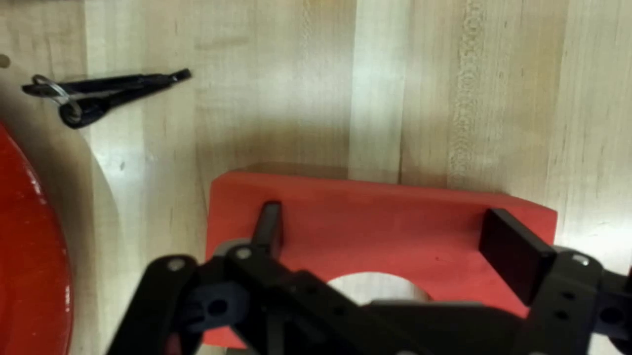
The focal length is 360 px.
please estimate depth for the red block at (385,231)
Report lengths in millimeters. approx. 163 millimeters
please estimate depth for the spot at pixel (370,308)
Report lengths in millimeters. approx. 91 millimeters
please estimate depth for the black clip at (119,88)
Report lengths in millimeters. approx. 175 millimeters
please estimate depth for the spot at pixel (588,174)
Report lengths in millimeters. approx. 192 millimeters
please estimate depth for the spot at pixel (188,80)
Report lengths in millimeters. approx. 183 millimeters
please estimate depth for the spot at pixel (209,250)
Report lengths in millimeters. approx. 165 millimeters
